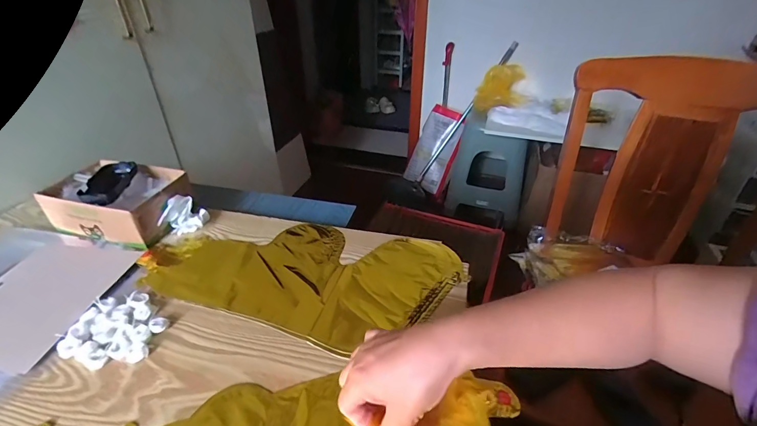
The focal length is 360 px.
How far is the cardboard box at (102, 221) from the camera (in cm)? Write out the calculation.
Edge pixels: (33, 195), (191, 188)
True size ≈ 25.4 cm
Size in the image = sqrt((191 - 33)^2 + (195 - 188)^2) = 158 px
Distance = focal length * true size / size in the image = 360 * 25.4 / 158 = 57.9 cm
